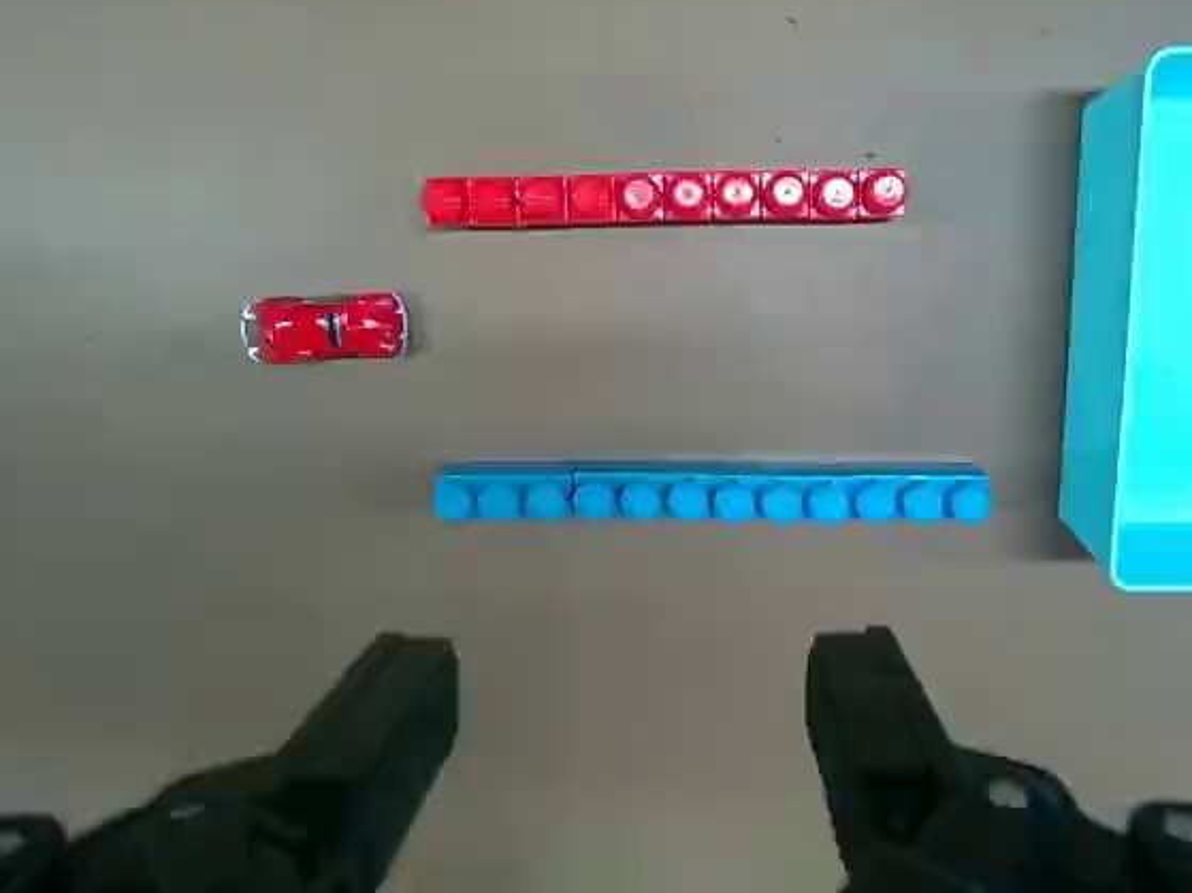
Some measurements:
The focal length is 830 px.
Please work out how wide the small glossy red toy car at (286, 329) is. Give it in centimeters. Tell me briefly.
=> Close to 4.2 cm.
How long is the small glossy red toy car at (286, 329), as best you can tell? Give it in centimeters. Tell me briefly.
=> around 12.1 cm
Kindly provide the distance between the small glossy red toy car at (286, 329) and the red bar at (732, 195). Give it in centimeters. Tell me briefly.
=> About 31.1 cm.
